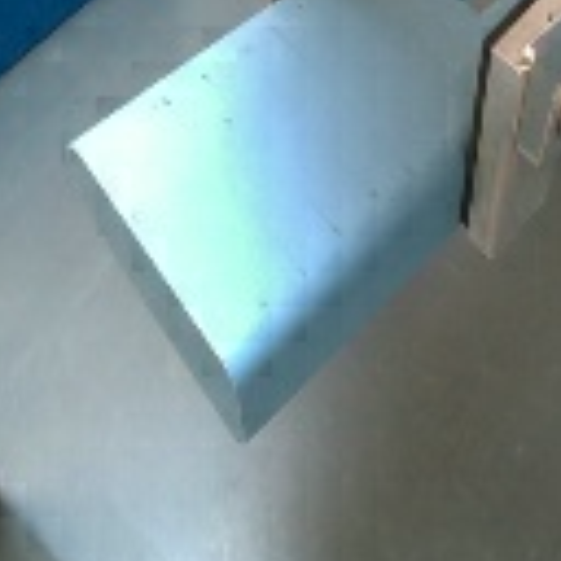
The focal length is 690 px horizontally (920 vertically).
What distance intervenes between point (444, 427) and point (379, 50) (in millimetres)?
111

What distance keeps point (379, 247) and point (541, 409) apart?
120mm

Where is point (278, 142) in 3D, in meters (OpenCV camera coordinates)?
(0.000, -0.019, 0.127)

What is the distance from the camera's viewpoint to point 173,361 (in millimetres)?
241

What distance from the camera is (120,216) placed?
0.404 ft

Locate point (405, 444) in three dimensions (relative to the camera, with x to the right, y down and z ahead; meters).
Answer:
(0.040, 0.039, 0.215)

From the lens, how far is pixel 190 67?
137 mm

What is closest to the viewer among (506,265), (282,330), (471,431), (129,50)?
(282,330)

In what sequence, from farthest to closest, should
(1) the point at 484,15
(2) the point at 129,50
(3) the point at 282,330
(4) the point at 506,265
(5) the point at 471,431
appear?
(2) the point at 129,50
(4) the point at 506,265
(5) the point at 471,431
(1) the point at 484,15
(3) the point at 282,330

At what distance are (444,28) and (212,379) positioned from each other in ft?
0.235

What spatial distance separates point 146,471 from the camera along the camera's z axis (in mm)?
224

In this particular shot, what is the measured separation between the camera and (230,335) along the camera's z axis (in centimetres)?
11.1

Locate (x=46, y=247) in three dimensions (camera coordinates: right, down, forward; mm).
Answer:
(-88, -10, 270)

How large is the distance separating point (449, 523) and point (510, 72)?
0.127 meters

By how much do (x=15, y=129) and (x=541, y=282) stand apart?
0.220 m

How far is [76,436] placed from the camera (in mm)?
233

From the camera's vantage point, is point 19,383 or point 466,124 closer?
point 466,124

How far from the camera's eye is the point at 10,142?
0.980 ft

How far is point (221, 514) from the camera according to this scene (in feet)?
0.702

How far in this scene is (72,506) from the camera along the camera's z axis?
22.2 cm

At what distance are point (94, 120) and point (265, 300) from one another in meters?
0.208

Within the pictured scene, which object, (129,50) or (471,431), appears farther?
(129,50)
